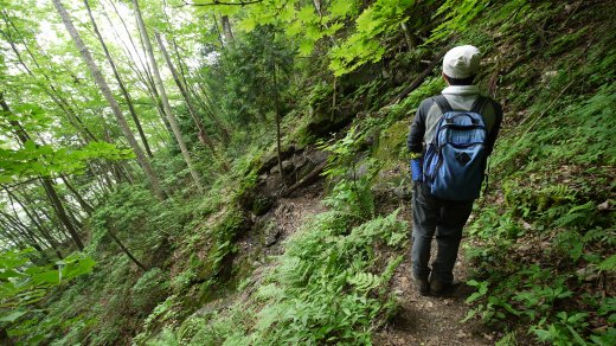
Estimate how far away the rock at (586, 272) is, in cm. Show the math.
Edge pixels: (578, 279), (599, 270)
Physical size ≈ 19.0 cm
Size in pixels = sqrt((599 - 578)^2 + (279 - 270)^2) = 23 px
Focal length ≈ 280 px
Distance from the camera = focal length * physical size / size in pixels = 280 * 19.0 / 23 = 231.3 cm
